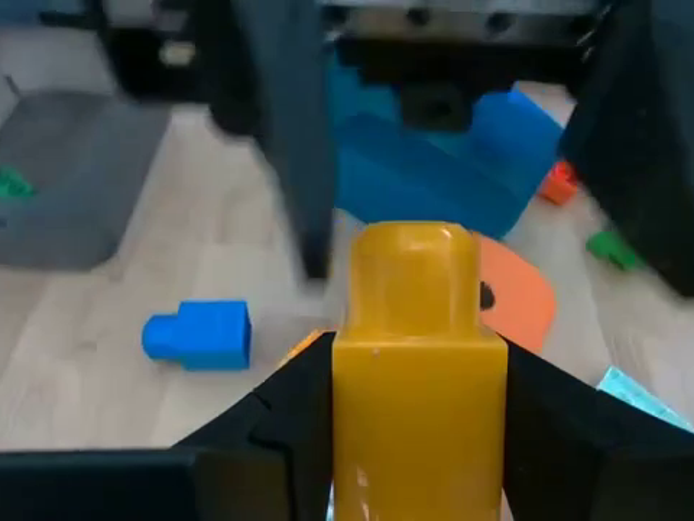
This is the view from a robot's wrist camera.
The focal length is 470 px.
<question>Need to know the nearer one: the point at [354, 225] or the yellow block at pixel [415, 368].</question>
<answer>The yellow block at pixel [415, 368].</answer>
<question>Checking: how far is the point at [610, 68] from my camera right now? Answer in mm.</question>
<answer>98 mm or so.</answer>
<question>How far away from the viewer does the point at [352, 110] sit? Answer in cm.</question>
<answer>Somewhere near 41.2 cm.</answer>
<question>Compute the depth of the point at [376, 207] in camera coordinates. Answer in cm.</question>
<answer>Its depth is about 32.8 cm.</answer>
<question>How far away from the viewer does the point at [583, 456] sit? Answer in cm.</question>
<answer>The point at [583, 456] sits about 6.0 cm away.</answer>
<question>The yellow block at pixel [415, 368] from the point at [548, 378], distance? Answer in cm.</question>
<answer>roughly 2.2 cm</answer>
